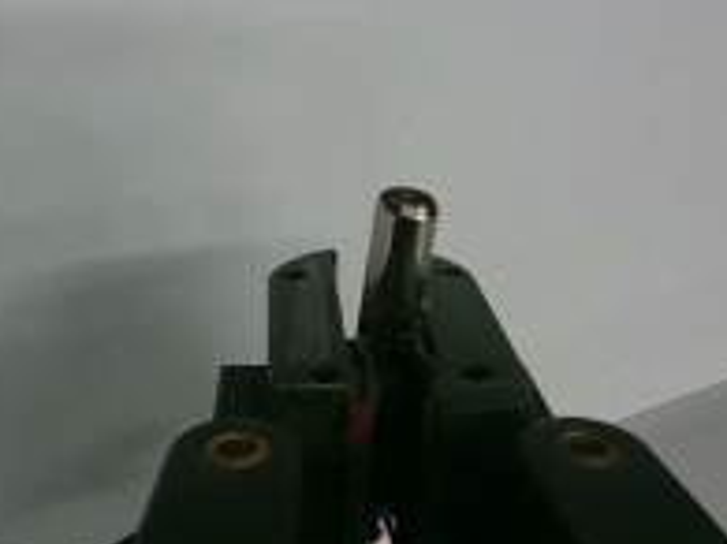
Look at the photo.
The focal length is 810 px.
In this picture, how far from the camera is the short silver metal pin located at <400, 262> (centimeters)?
8.4 centimeters
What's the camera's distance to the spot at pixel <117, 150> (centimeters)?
12.9 centimeters
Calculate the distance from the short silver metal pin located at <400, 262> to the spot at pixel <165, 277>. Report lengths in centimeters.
5.4 centimeters
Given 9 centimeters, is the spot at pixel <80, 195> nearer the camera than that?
no
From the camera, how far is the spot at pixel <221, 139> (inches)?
5.5 inches
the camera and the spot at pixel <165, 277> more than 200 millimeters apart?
no
